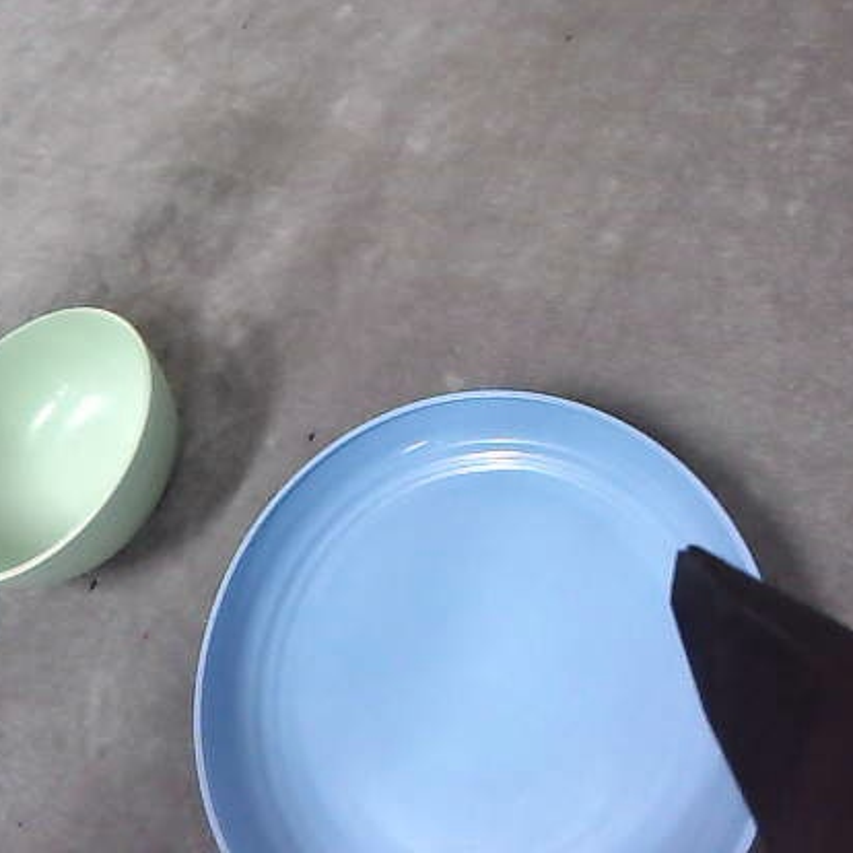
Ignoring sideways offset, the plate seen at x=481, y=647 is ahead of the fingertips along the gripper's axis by 164 mm.
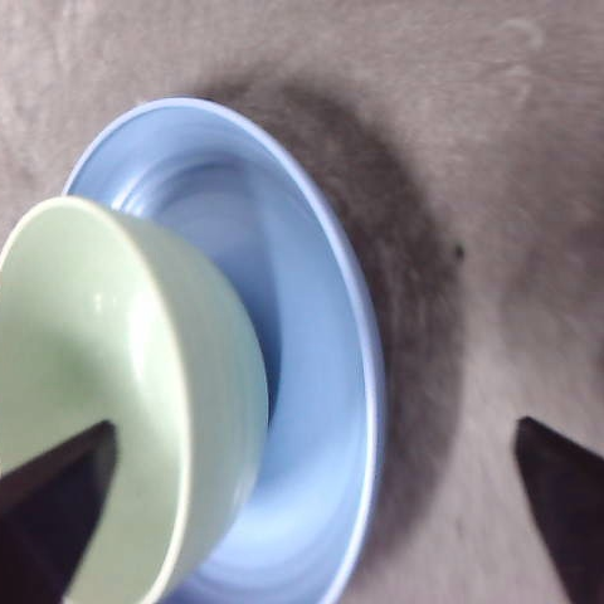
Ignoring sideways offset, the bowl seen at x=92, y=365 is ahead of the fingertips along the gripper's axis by 122 mm.
